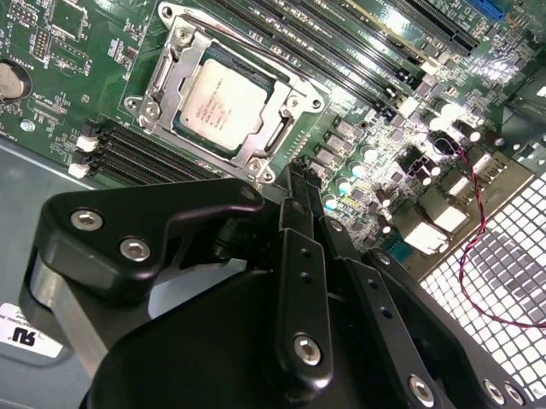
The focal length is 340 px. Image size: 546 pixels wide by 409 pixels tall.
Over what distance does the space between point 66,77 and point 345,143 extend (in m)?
0.17

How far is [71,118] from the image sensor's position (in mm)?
206

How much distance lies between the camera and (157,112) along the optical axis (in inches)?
7.75

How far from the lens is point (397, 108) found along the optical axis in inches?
7.31

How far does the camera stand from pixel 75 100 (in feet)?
0.66

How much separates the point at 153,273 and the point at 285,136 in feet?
0.48

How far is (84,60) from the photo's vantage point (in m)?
0.19

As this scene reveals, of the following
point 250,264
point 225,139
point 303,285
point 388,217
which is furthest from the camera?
point 388,217

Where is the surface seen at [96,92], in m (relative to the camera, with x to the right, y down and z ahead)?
(-0.103, -0.065, 0.198)

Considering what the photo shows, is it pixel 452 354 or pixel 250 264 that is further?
pixel 250 264

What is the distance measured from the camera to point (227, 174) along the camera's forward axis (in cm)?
22.4

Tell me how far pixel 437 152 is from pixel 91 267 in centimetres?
19.2

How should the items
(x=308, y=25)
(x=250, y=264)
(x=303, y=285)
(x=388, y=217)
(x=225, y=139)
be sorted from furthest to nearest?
(x=388, y=217) → (x=225, y=139) → (x=308, y=25) → (x=250, y=264) → (x=303, y=285)

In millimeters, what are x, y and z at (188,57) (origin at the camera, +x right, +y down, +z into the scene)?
(-45, -78, 180)

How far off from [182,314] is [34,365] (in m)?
0.34

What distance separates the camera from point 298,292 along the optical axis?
0.251ft

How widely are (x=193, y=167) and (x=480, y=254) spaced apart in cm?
18.1

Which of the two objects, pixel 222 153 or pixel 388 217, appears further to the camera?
pixel 388 217

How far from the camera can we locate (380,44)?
0.18 m

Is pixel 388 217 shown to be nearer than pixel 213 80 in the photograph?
No

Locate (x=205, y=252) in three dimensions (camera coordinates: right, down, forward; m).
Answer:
(-0.021, 0.015, 0.105)

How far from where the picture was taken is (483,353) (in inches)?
3.48

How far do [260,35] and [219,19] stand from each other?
0.075ft
